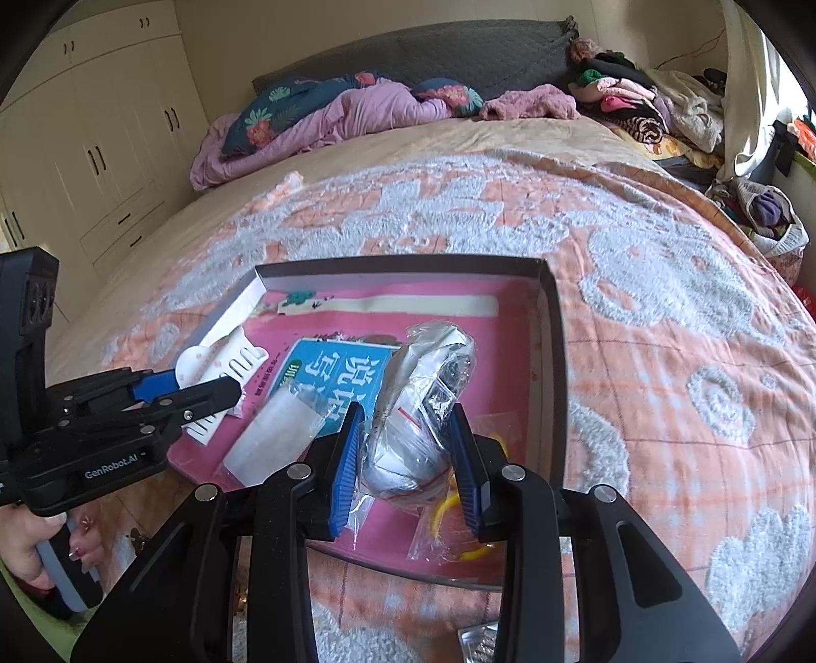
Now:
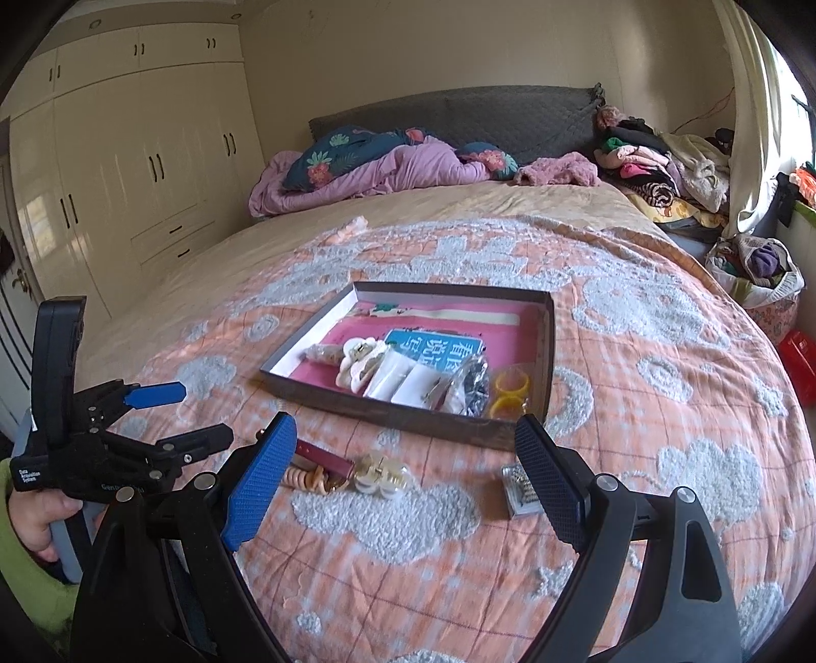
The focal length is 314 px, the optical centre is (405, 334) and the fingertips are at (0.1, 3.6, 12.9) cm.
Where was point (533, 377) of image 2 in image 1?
[525, 426]
